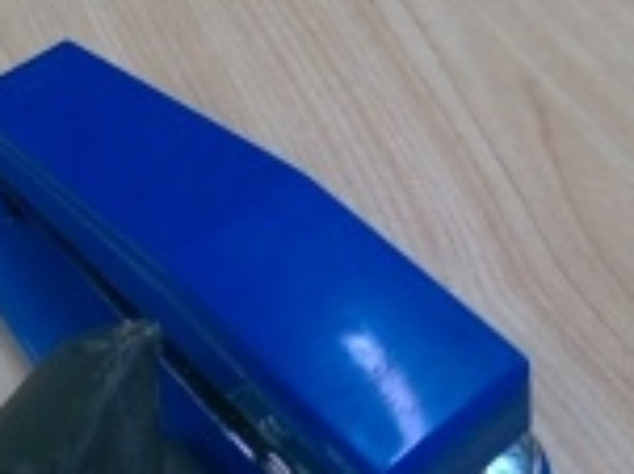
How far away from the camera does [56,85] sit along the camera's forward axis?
153 mm

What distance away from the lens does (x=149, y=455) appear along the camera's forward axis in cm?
9.2

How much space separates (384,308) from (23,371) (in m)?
0.084

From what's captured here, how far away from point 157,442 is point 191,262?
0.032m

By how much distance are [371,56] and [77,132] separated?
8.9 cm

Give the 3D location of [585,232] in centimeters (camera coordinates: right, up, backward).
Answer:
(5.4, 0.1, -18.1)

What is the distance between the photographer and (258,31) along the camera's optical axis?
0.722ft

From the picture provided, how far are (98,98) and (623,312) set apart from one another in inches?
3.97

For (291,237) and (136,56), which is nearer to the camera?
(291,237)

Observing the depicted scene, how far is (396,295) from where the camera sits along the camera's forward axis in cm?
11.4

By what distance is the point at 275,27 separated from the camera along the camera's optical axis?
220 millimetres

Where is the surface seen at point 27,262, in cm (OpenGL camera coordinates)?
(-5.3, -0.5, -16.8)

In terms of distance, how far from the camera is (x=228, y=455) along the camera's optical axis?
0.138 meters

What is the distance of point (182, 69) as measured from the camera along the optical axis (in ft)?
0.700

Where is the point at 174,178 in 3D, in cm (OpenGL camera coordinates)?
(-2.0, 0.8, -13.2)

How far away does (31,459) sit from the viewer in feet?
0.230

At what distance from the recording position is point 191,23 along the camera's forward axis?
22.3 centimetres
